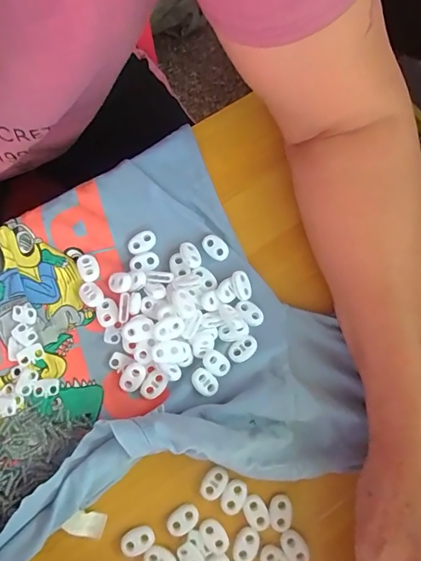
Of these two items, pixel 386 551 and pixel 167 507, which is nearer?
pixel 386 551

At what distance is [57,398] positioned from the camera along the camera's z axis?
305mm

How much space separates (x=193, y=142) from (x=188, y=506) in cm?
27.5

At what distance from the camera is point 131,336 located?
298mm

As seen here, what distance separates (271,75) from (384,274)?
0.154 metres

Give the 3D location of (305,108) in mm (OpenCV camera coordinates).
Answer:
(65, -119, 285)

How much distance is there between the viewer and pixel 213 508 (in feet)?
0.952

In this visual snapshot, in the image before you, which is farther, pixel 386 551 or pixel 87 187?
pixel 87 187

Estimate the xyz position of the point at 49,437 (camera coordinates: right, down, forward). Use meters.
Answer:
(-0.113, 0.109, 0.295)

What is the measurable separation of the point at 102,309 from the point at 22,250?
8.1 cm

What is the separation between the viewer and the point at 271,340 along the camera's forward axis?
311 mm

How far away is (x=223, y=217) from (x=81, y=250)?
0.114 meters

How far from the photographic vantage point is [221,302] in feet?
1.022

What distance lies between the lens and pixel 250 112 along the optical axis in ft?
1.105

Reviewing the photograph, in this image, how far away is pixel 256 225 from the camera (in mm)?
345

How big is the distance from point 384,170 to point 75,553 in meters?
0.328

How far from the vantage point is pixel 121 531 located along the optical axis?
0.288 m

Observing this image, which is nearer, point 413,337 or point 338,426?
point 413,337

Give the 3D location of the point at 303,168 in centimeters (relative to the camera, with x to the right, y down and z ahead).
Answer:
(6.9, -8.4, 31.0)

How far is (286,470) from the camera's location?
28.3cm

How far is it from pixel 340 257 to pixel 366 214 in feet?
0.114

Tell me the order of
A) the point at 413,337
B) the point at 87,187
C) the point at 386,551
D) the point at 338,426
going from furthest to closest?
the point at 87,187 > the point at 338,426 > the point at 413,337 > the point at 386,551

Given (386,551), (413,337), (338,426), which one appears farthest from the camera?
(338,426)
